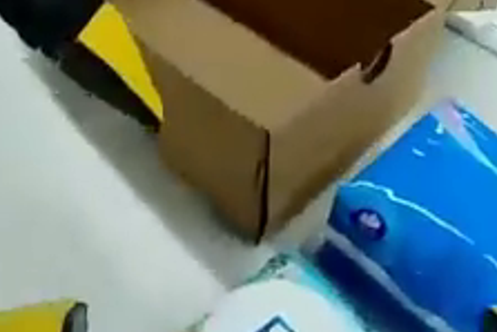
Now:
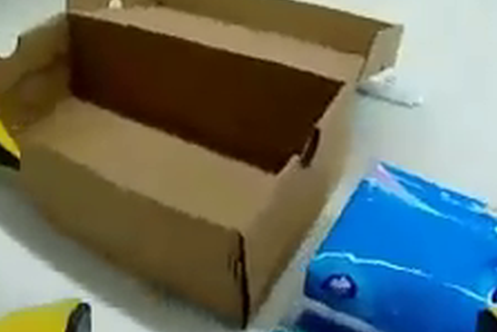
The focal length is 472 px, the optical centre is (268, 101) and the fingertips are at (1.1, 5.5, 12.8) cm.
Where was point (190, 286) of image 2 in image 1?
[210, 181]
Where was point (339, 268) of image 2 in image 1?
[373, 202]
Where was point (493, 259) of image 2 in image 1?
out of view
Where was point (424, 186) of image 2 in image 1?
[493, 141]
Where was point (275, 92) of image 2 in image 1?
[356, 0]
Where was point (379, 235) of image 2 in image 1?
[429, 178]
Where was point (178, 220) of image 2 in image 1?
[211, 107]
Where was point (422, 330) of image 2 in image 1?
[441, 301]
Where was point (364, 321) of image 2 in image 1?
[384, 271]
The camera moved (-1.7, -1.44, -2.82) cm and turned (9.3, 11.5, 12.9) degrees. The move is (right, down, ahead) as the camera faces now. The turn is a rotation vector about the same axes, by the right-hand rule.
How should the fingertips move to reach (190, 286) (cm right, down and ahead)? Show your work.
Match in image 1: (210, 181)
Lens distortion: too large to triangulate
Depth by eye ≈ 25.4 cm
Right of the camera ≈ -4.5 cm
Down from the camera ≈ 10.6 cm
From the fingertips = (right, down, depth) - fingertips = (-4.5, 10.6, 25.4) - (1.1, 5.5, 12.8) = (-5.6, 5.1, 12.6) cm
Between the fingers? no
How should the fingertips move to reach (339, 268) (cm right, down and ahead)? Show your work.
Match in image 1: (373, 202)
Lens distortion: small
Without the rotation = (373, 202) rotated by (-9.3, -11.5, -12.9) degrees = (308, 265)
Disparity in x = 308 - 339 = -31 px
Pixels from centre = 308 - 268 = 40 px
Depth = (focal length × move right - pixels from centre × move ahead) / disparity = (472 × (-1.7) - 40 × (-2.82)) / (-31) = (-802.4 - (-112.8)) / (-31) = -689.6 / (-31) = 22.2 cm
Right of the camera ≈ 3.5 cm
Down from the camera ≈ 8.3 cm
From the fingertips = (right, down, depth) - fingertips = (3.5, 8.3, 22.2) - (1.1, 5.5, 12.8) = (2.4, 2.8, 9.4) cm
Between the fingers? no
